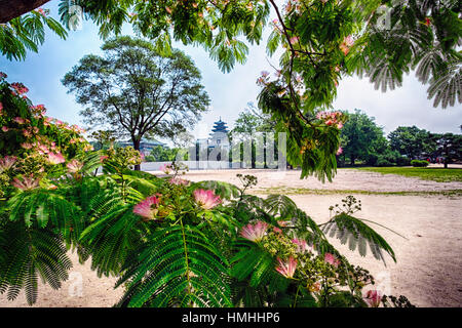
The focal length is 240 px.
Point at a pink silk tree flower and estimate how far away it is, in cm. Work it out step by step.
Position in the image: (206, 199)
Edge pixels: (193, 194), (220, 203)
Size in the image = √((220 − 193)² + (203 − 194)²) = 28 px
True size ≈ 4.5 cm
Distance from the camera = focal length × true size ÷ size in the image = 240 × 4.5 ÷ 28 = 38.6 cm
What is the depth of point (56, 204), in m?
0.379
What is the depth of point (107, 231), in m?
0.375
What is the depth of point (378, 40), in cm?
41.1
